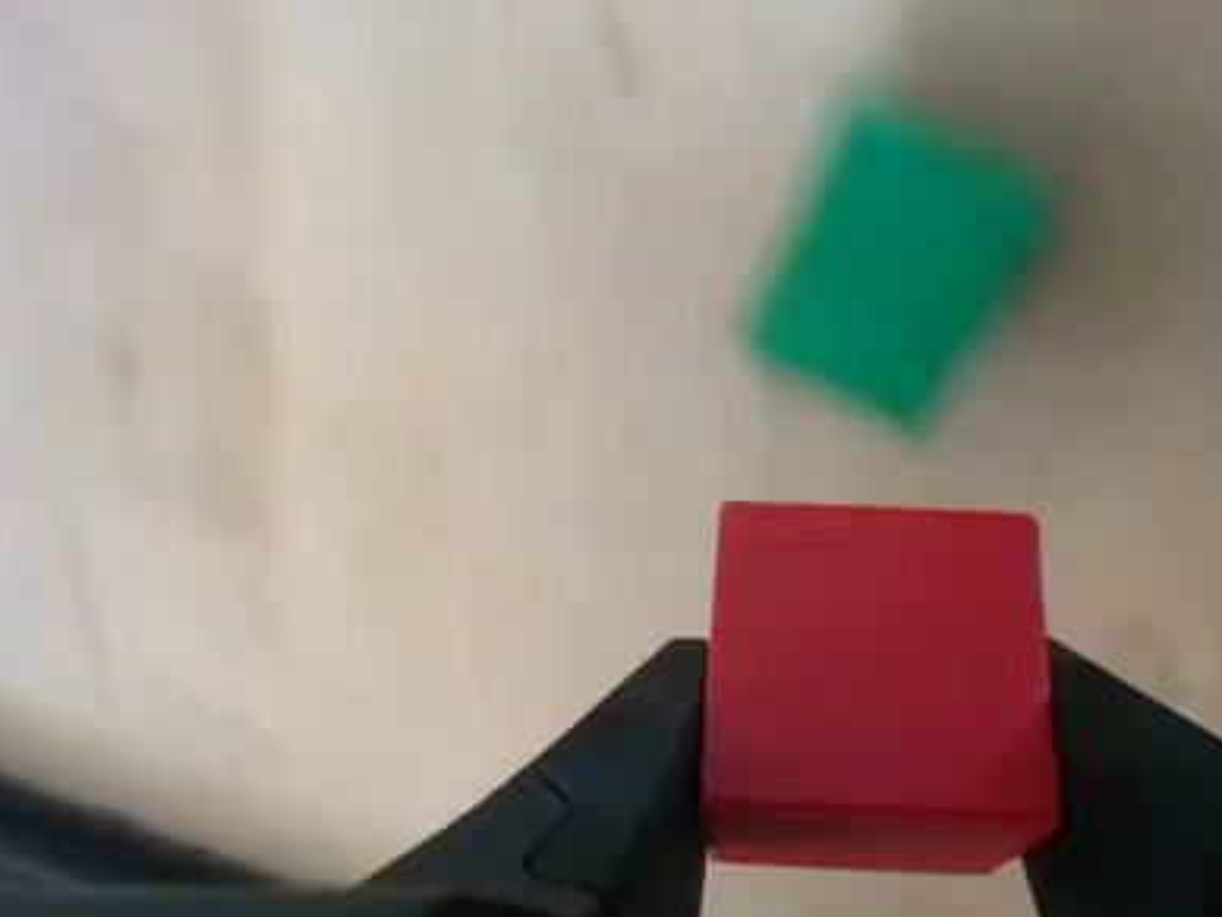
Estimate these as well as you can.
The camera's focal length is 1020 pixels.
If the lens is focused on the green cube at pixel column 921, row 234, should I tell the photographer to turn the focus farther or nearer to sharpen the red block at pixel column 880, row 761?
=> nearer
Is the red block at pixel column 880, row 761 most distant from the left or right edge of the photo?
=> left
